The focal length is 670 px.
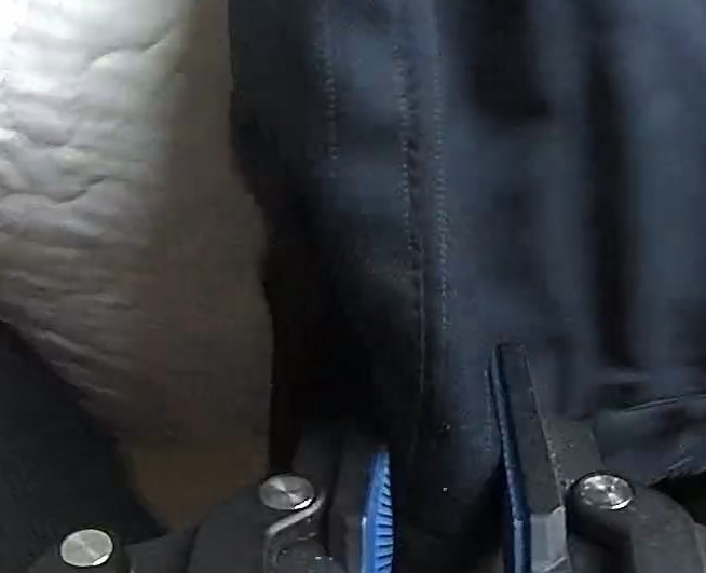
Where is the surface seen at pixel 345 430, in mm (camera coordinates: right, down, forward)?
(-1, 22, 103)

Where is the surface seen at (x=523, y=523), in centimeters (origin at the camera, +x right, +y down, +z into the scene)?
(2.1, 3.1, 7.9)

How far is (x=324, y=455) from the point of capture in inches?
3.84

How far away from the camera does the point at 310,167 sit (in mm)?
92

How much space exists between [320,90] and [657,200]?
139 mm

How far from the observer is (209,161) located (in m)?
0.144

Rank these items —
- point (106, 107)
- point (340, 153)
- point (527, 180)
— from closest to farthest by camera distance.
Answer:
point (340, 153) → point (106, 107) → point (527, 180)

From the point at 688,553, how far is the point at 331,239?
0.204ft

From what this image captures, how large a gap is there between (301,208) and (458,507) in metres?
0.052

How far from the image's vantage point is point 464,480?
100 millimetres

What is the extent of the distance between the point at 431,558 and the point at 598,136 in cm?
12.5

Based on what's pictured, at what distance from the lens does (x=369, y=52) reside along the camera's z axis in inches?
3.47

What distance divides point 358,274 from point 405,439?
0.088 feet

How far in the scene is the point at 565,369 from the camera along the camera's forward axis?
0.609 feet

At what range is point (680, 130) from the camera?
0.192 meters

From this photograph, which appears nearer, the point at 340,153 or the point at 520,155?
the point at 340,153

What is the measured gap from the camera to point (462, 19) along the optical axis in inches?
5.92

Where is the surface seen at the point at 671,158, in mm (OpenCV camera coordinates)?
(100, -39, 190)

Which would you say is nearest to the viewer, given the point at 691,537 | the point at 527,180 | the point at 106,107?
the point at 691,537

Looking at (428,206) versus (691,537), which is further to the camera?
(428,206)

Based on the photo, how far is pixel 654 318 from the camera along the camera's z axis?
19.7 centimetres
